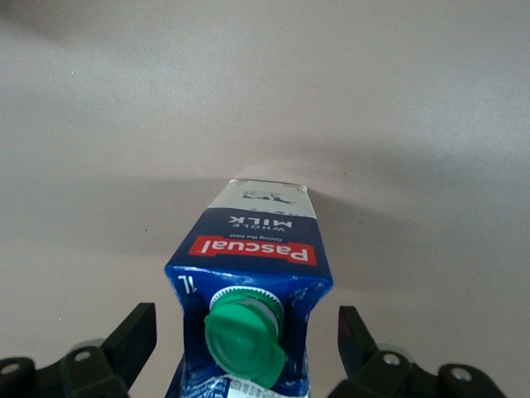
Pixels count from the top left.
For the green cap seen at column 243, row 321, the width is 3 cm.
